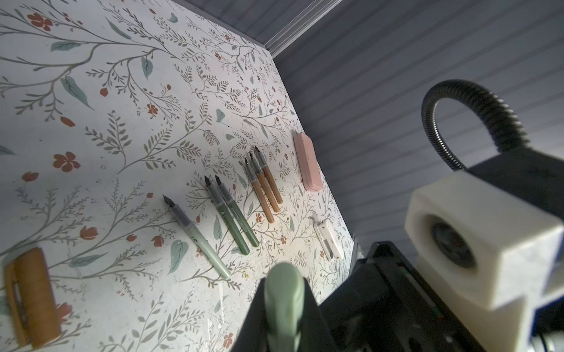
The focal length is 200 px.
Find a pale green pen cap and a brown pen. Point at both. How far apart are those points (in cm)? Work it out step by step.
Pale green pen cap: pixel (285, 286), depth: about 7.0 cm
Brown pen: pixel (263, 165), depth: about 39.8 cm
Difference in the image plane: about 6.8 cm
Depth difference = 39.8 - 7.0 = 32.8 cm
Straight-line distance = sqrt(difference in the image plane^2 + depth difference^2) = sqrt(6.8^2 + 32.8^2) = 33.5 cm
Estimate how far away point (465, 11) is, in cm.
50.0
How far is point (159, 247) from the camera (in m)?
0.20
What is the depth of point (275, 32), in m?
0.66
